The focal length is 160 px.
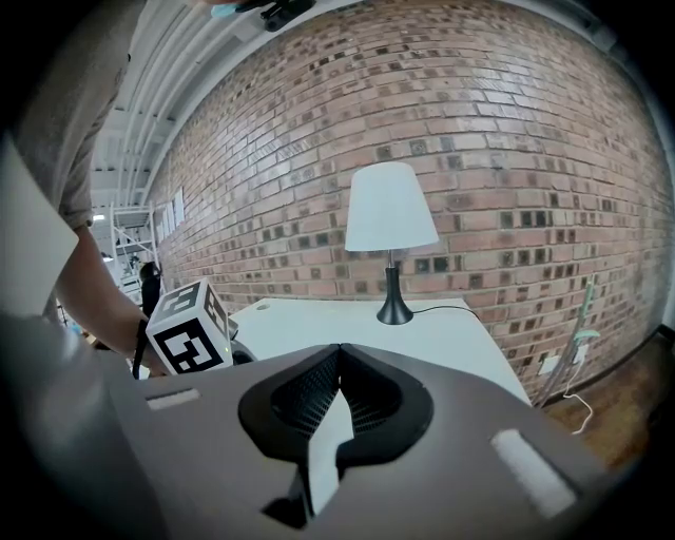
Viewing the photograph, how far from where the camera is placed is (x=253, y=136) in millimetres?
556

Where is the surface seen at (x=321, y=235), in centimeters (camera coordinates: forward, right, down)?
(54.2, -6.9, -10.8)

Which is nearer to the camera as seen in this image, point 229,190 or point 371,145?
point 371,145

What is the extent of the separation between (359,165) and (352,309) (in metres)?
0.454

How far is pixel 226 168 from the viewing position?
0.649 meters

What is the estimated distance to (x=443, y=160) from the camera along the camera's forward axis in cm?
36.0

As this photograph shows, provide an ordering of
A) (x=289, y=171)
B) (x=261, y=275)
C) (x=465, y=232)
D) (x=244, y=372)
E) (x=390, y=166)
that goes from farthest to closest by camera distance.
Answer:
(x=261, y=275) > (x=289, y=171) > (x=465, y=232) > (x=390, y=166) > (x=244, y=372)

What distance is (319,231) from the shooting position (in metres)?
0.544

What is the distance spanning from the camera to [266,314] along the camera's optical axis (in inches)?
20.74

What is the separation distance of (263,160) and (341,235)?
482 mm

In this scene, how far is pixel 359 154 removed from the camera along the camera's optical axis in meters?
0.438

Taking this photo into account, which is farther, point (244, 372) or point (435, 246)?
point (435, 246)

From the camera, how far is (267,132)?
20.79 inches

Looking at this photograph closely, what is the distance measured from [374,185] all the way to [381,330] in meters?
0.314

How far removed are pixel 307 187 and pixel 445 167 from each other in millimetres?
447

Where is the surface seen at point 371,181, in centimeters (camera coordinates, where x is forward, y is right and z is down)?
(27.8, 5.8, -16.1)

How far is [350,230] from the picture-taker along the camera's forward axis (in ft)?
1.075
